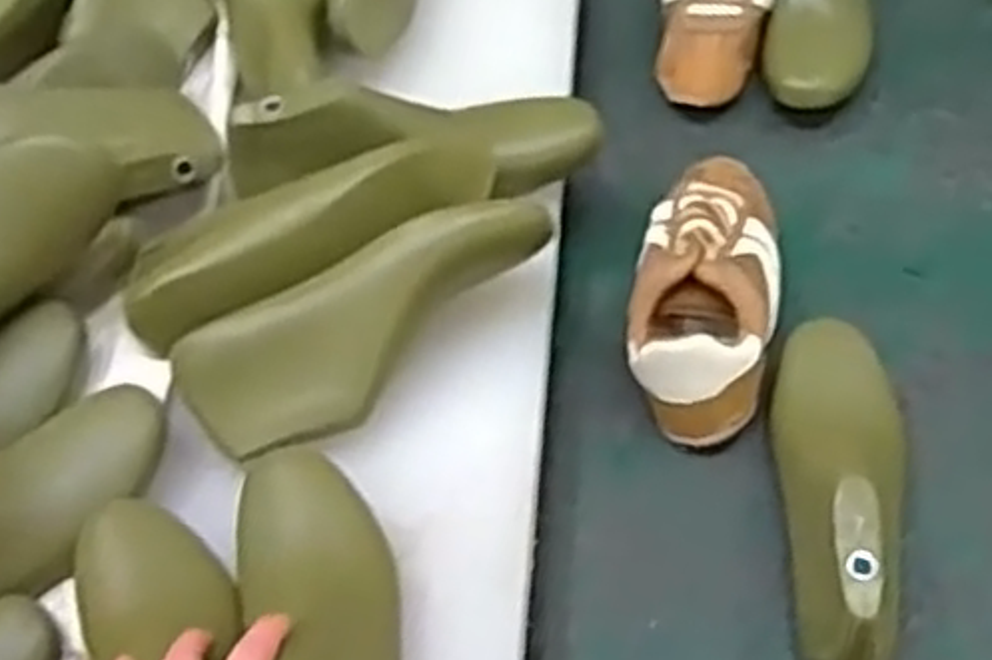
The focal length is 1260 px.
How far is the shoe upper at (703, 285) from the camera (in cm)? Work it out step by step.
Edge pixels: (735, 159), (677, 445)
Actual span ~ 19.1 cm
Span in the image = sqrt((735 - 677)**2 + (445 - 159)**2) = 292 px
Depth = focal length * actual span / span in the image = 1260 * 19.1 / 292 = 82.4 cm
